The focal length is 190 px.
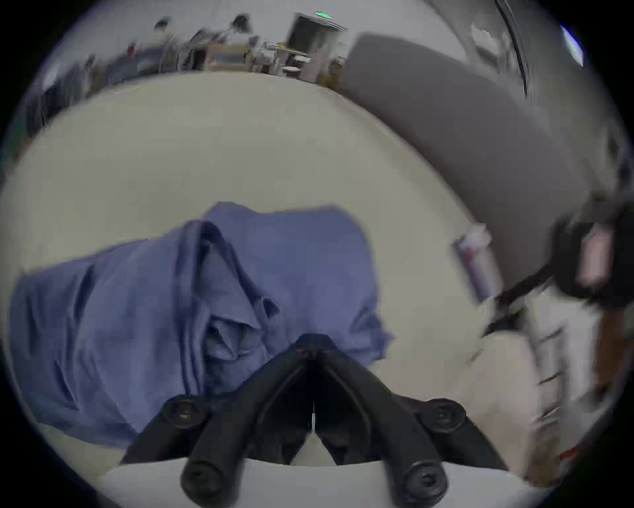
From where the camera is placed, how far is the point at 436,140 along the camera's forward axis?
547mm

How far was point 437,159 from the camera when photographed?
0.57 meters

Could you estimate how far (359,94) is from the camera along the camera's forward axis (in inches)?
30.82

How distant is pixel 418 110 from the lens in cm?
55.8

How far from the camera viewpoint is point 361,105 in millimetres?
796

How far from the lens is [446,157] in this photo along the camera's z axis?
1.772 ft
